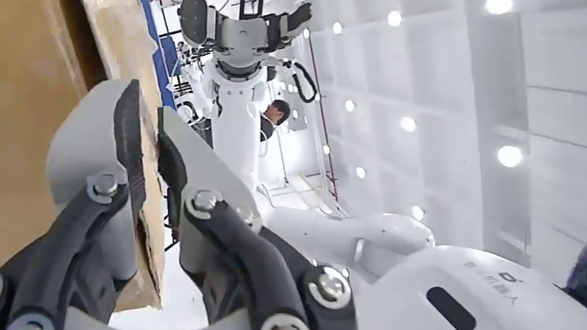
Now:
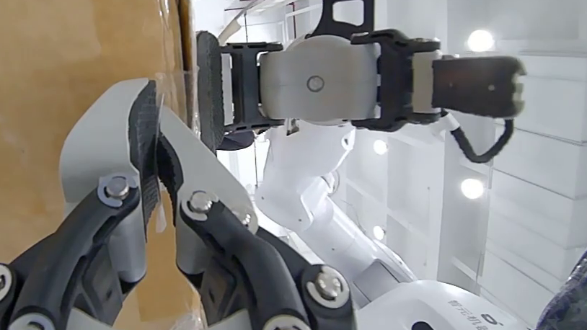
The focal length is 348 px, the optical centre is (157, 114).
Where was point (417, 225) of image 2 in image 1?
[457, 201]
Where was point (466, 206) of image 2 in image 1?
[507, 175]
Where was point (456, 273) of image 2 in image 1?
[503, 246]
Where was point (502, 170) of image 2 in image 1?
[539, 133]
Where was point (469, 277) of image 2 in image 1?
[518, 248]
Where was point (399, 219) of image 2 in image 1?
[438, 197]
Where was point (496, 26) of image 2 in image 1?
out of view
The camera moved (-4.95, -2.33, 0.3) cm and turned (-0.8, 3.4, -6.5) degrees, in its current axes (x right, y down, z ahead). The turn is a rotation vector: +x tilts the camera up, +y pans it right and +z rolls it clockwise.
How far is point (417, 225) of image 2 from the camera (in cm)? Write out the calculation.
Same point in image 1: (457, 201)
Lens distortion: too large to triangulate
Depth ≈ 619.3 cm
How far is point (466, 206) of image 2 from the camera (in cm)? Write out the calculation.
Same point in image 1: (507, 175)
Lens distortion: too large to triangulate
Depth ≈ 544.6 cm
